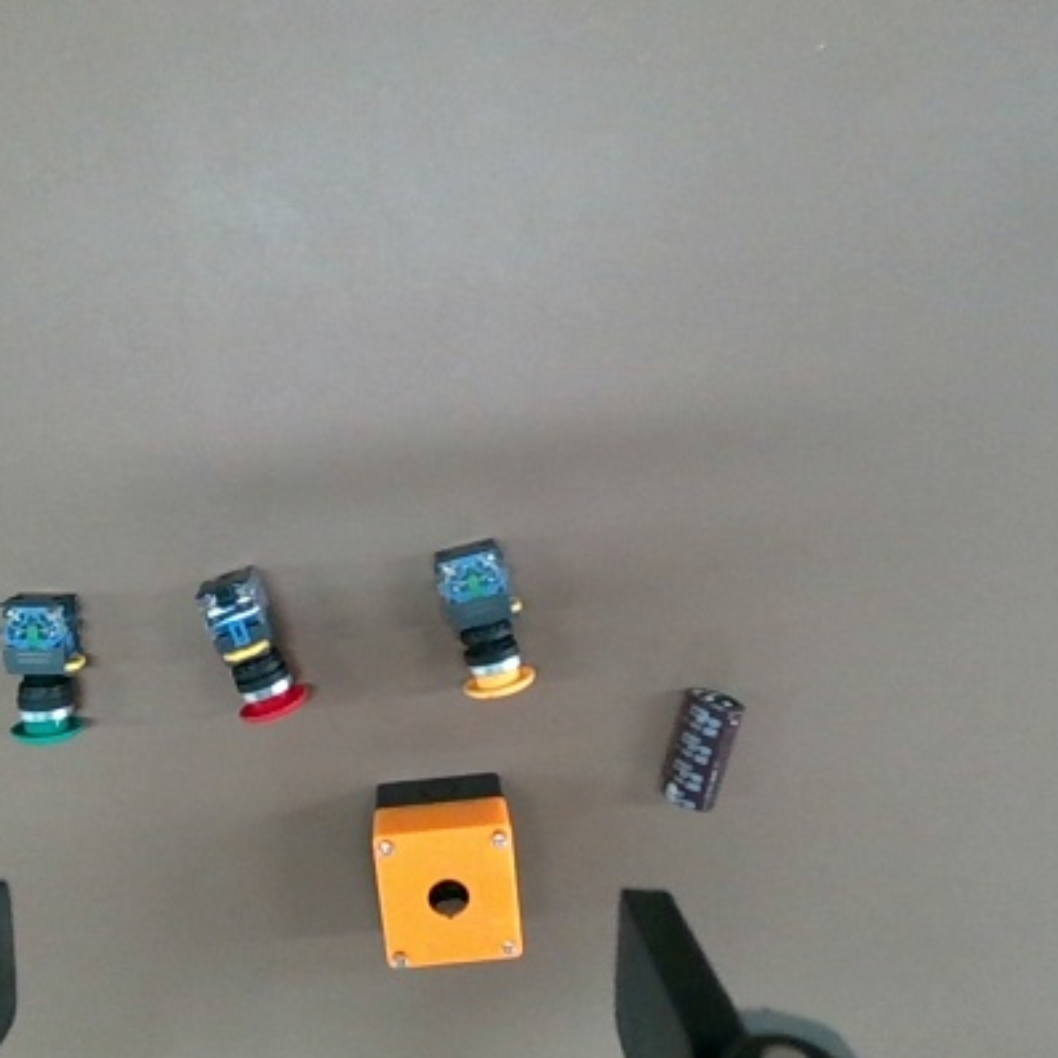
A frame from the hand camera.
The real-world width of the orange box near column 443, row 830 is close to 7.2 centimeters.
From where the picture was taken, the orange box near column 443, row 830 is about 53.2 centimeters away.
